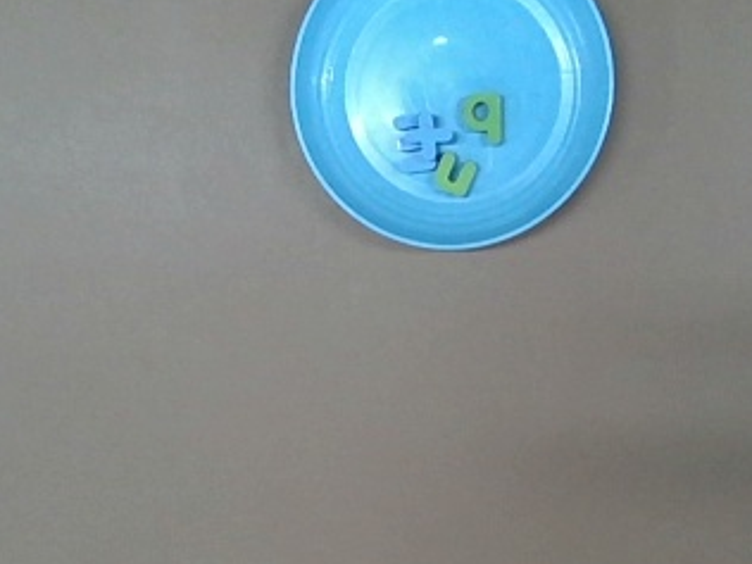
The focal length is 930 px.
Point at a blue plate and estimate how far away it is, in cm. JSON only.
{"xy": [450, 82], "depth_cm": 58.5}
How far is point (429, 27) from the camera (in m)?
0.580
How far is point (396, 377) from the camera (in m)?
0.620
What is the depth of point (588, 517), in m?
0.625
